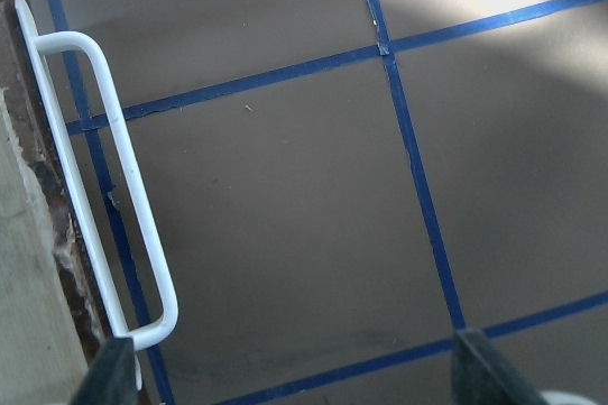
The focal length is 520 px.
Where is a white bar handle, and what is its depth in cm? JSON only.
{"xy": [55, 42], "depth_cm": 25.1}
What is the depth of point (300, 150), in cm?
40.1
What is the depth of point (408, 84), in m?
0.40
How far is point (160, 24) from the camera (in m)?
0.40
